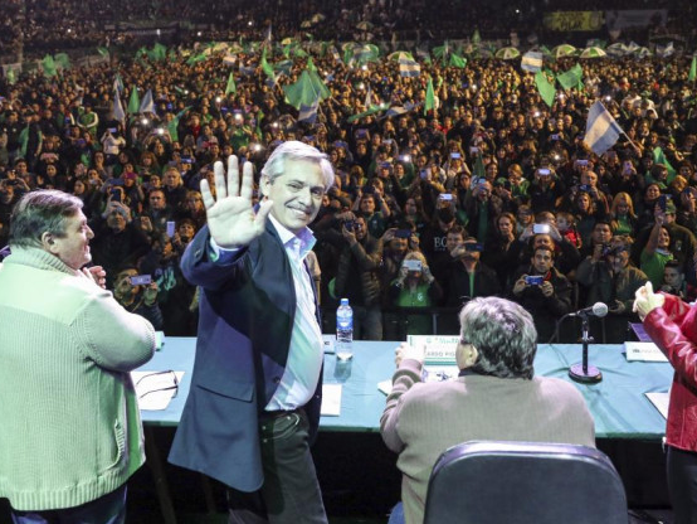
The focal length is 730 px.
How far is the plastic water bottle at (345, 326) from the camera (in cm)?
351.2
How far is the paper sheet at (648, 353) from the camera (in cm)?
349.6
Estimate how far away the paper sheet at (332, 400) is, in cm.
300.4
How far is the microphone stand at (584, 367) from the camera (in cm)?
322.7
